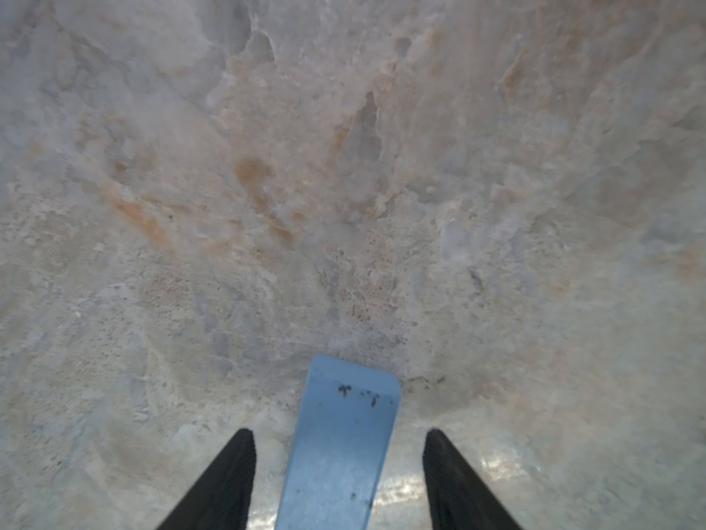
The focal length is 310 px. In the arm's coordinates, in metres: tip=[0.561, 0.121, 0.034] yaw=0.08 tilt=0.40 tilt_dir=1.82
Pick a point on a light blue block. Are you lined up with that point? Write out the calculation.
Light blue block: at (350, 400)
Going straight down, the gripper lands at: (344, 445)
Gap right in the image ≈ 0.002 m
Gap up in the image ≈ 0.014 m
Image right, in the arm's axes = (cos(yaw), sin(yaw)) = (cos(0.08), sin(0.08)) = (0.997, 0.080)
Image up, in the arm's axes = (-sin(yaw), cos(yaw)) = (-0.080, 0.997)
Move = gap right * image right + gap up * image up = 0.002 * (0.997, 0.080) + 0.014 * (-0.080, 0.997) = (0.001, 0.014) m
Goal = tip + move = (0.561, 0.121) + (0.001, 0.014) = (0.562, 0.135) m
Length of the move = sqrt(0.001^2 + 0.014^2) = 0.014 m
Lined up (within 0.02 m)? 0.014 < 0.02, so yes
